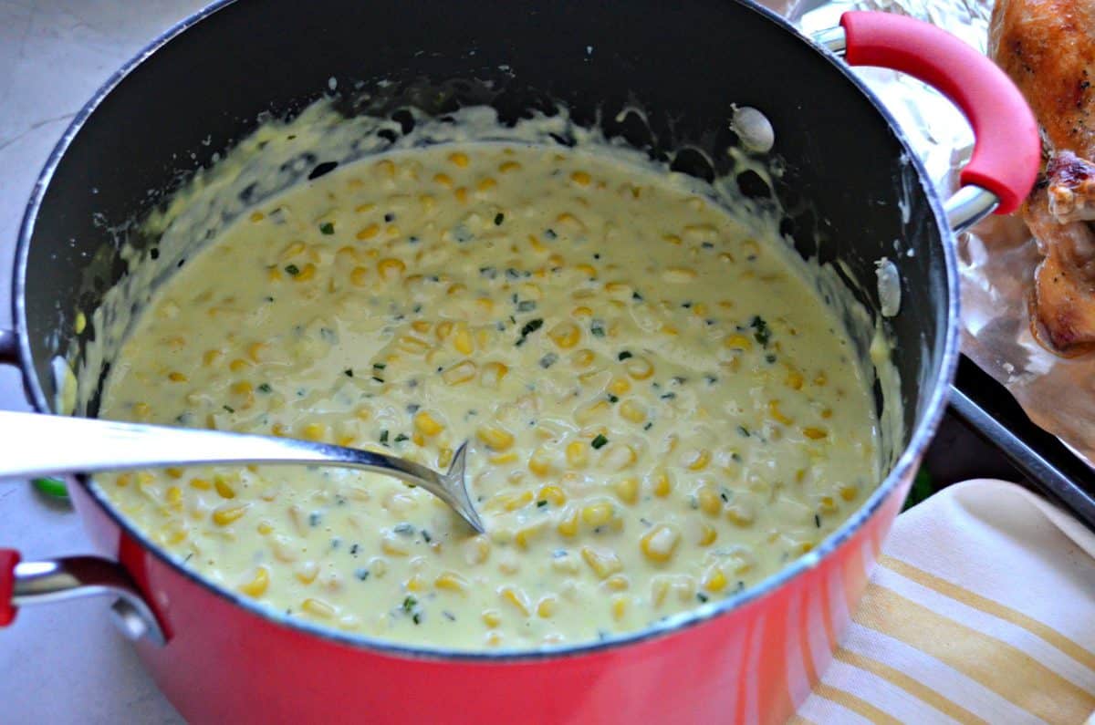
Say the depth of the silicone handle cover at x=964, y=88. Give it in inches. Tell me briefly. Answer: That's 20.9 inches.
Say the depth of the creamy sauce. Give it in inches. Tell me briefly. Answer: That's 23.1 inches.
Say the depth of point x=575, y=329. Give it in inches. Tell me briefly. Answer: That's 23.4 inches.
Say the depth of point x=1039, y=603. Give it in inches. Tell me briefly. Answer: That's 22.4 inches.
Say the depth of point x=272, y=127. Give it in inches. Tell me briefly. Answer: That's 24.6 inches.
Say the depth of point x=347, y=538. Give it in inches. Tell me briefly. Answer: That's 21.2 inches.
How far from the silicone handle cover at x=964, y=88 is the creamy sauce at x=518, y=361 (inches)? Tell me briefly. Answer: I'd say 6.3 inches.
